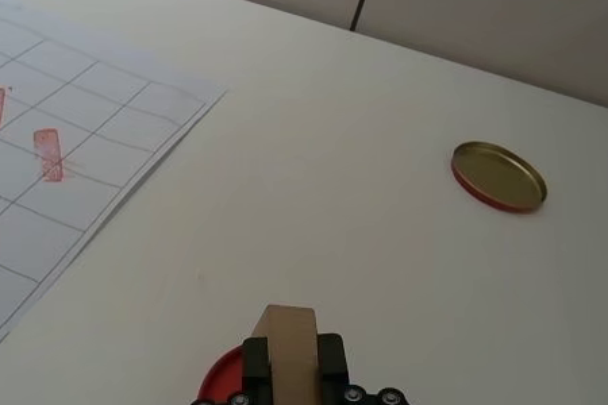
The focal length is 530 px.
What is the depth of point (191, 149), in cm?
30.1
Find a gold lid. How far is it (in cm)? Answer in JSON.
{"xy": [496, 174], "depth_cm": 35.1}
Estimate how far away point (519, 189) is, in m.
0.34
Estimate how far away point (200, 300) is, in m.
0.23
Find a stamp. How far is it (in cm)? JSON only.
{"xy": [289, 378], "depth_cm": 16.2}
